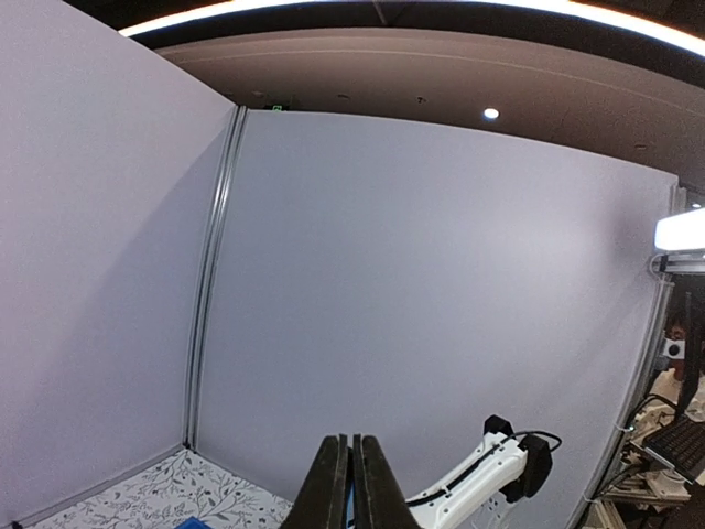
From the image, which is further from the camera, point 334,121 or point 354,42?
point 354,42

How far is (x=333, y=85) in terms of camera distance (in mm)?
2985

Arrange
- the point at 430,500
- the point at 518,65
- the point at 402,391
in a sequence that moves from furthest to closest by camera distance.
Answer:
the point at 518,65
the point at 402,391
the point at 430,500

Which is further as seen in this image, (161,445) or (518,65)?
(518,65)

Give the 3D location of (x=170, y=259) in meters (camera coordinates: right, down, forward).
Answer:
(-0.410, 0.000, 0.795)

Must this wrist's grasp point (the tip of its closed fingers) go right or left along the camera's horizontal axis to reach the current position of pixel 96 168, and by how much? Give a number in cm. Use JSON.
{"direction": "left", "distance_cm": 45.6}

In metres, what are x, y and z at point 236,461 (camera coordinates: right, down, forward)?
(-0.310, 0.552, 0.898)

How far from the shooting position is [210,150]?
2.781 ft

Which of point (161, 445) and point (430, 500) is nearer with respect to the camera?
point (430, 500)

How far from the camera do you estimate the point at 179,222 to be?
0.802 metres

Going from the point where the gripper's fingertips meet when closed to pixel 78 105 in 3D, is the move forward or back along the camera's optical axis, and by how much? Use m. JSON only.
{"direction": "forward", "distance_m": 0.390}

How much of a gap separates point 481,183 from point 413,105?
2.630 meters

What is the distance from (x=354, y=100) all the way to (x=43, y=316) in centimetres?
318.4

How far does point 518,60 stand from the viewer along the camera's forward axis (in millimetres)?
1999

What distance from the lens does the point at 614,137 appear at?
248.5 cm

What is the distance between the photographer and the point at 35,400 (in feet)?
1.590

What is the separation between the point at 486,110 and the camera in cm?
280.2

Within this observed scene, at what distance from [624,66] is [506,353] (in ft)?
7.092

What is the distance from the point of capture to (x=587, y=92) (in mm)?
2053

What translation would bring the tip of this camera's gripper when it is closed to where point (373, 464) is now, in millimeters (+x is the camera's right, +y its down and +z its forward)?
(5, -6, -18)

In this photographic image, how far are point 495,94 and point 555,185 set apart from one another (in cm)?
225.1

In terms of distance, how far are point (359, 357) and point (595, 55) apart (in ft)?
7.452

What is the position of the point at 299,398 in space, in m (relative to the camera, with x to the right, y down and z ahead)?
(-0.119, 0.327, 0.840)

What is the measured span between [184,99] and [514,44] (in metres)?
2.035

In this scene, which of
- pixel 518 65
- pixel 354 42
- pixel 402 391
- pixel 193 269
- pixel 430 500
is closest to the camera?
pixel 430 500

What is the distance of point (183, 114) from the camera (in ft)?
2.394

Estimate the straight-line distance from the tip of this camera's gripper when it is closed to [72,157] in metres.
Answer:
0.663
